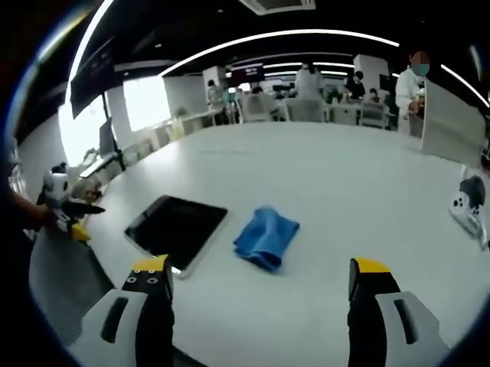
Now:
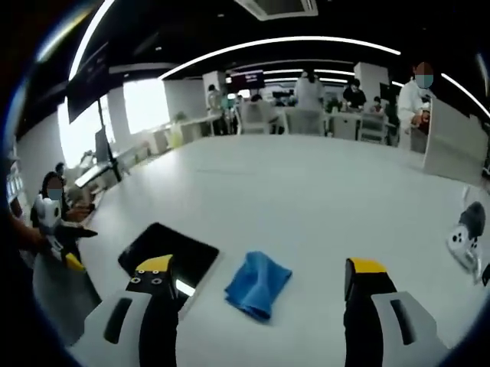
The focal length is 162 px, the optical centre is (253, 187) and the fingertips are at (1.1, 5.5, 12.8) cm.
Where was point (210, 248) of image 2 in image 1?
[219, 209]
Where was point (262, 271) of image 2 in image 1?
[271, 220]
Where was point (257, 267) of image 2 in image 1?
[266, 218]
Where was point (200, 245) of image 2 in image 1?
[209, 208]
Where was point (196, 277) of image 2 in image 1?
[205, 234]
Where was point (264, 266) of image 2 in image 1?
[273, 216]
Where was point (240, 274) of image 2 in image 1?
[247, 228]
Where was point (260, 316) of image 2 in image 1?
[271, 264]
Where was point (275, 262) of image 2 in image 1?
[282, 216]
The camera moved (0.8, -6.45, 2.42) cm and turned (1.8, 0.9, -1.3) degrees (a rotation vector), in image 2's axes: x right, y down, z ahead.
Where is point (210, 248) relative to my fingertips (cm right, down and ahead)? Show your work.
Same point in image 1: (219, 209)
Lens distortion: too large to triangulate
Estimated depth ≈ 28.8 cm
Right of the camera ≈ -8.4 cm
Down from the camera ≈ 11.8 cm
Offset = (right, down, depth) − fingertips = (-8.4, 11.8, 28.8) − (1.1, 5.5, 12.8) = (-9.5, 6.3, 16.0) cm
Would closing now pinch that exact spot? no
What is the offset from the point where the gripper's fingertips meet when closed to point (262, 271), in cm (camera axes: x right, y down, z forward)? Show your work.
Same point in image 1: (271, 220)
Lens distortion: too large to triangulate
Estimated depth ≈ 21.9 cm
Right of the camera ≈ 1.4 cm
Down from the camera ≈ 12.6 cm
Offset = (right, down, depth) − fingertips = (1.4, 12.6, 21.9) − (1.1, 5.5, 12.8) = (0.3, 7.1, 9.1) cm
Would closing now pinch that exact spot? no
